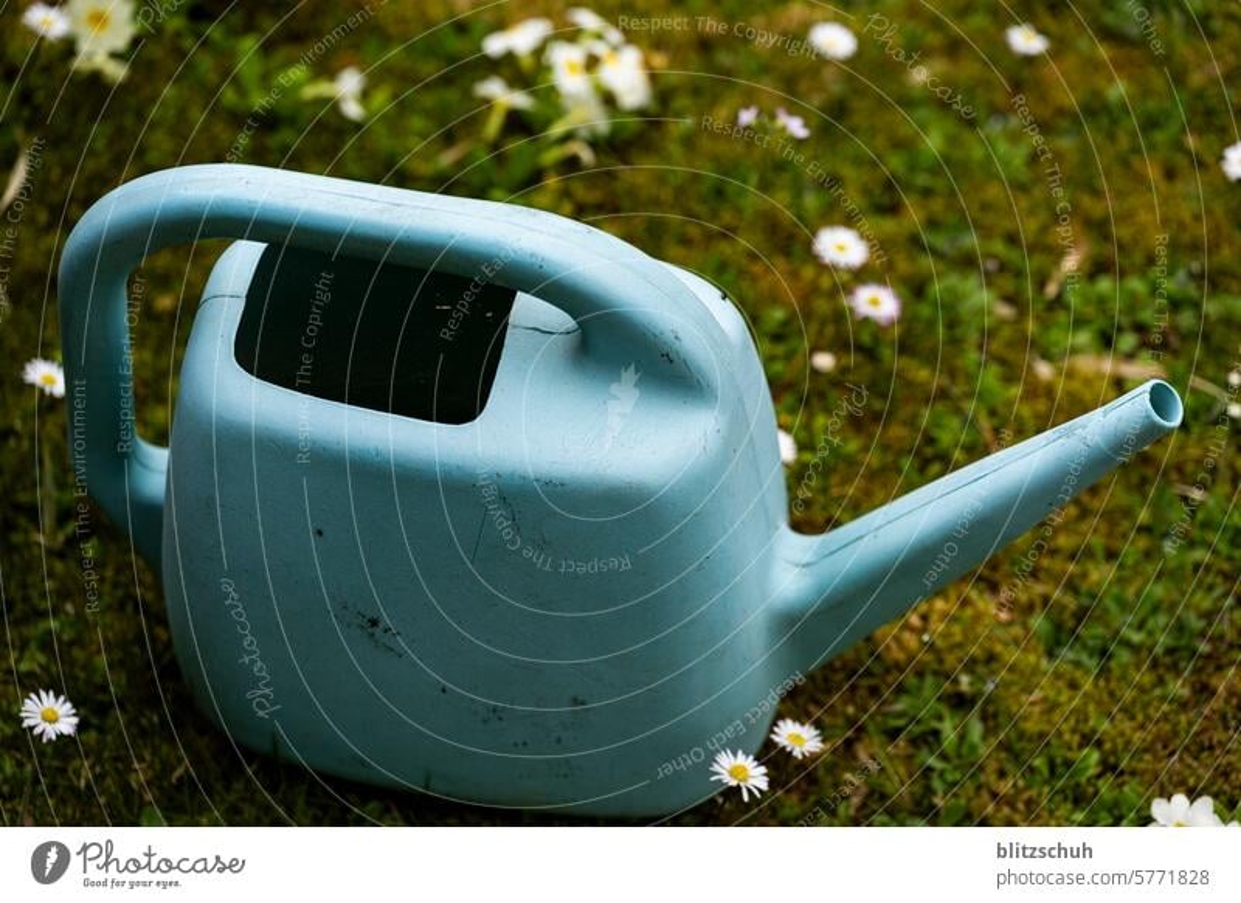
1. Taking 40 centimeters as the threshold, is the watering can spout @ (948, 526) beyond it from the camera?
Yes.
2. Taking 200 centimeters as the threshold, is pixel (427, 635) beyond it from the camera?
No.
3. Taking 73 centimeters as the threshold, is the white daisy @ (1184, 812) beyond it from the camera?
Yes.
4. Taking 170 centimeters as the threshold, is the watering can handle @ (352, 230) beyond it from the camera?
No.
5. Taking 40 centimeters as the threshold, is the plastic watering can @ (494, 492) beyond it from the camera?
Yes.
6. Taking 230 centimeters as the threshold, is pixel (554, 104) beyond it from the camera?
No.
